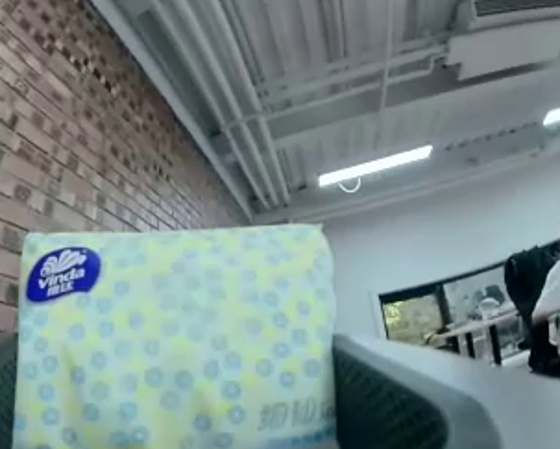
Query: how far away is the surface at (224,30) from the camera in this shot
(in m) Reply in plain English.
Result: The distance from the camera to the surface at (224,30) is 1.43 m.
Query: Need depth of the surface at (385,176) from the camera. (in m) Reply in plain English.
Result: From the look of it, the surface at (385,176) is 3.72 m from the camera.
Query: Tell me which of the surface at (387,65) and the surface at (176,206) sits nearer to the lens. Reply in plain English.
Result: The surface at (387,65) and the surface at (176,206) differ in depth, and the closer of them is the surface at (176,206).
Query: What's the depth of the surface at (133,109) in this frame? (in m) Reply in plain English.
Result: From the viewpoint of this photo, the surface at (133,109) is 1.13 m away.
